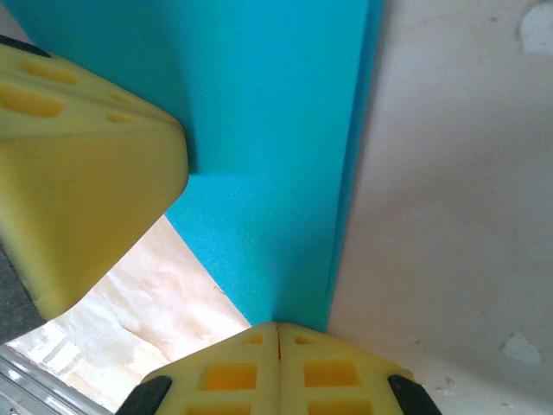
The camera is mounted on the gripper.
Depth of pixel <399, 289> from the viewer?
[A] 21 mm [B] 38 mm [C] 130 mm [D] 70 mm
[D]
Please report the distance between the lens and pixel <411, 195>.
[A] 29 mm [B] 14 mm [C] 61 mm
[C]
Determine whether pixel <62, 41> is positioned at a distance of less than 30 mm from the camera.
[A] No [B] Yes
[A]
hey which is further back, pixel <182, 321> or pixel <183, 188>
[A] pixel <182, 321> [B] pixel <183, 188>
[A]
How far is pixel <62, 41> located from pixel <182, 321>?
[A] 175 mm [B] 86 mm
[B]
